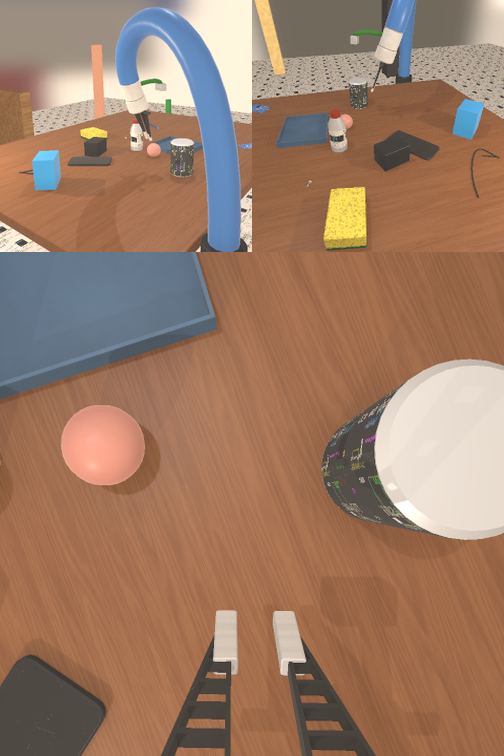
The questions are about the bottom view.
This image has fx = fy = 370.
Input: Verify: TCP axis passes within 0.04 meters of the can @ x=448, y=453.
Output: No.
Input: Verify: TCP axis passes within 0.04 meters of the ball @ x=103, y=445.
Output: No.
Input: how far till the fingertips are even with the tray @ x=66, y=294
Output: About 0.167 meters.
Input: Sideways move to line up with the tray @ x=66, y=294, please.
Output: Left by 0.130 meters.
Input: Along the gripper's pointing direction, would the ball @ x=103, y=445 lie beyond a 0.1 meters advance?
Output: No.
Input: How should the TCP move vertically in its camera image, up or down, to point straight at the tray @ x=66, y=294?
Output: Up.
Input: Tell me how much farther the gripper must advance to line up with the can @ x=448, y=453.
Output: About 0.018 meters.
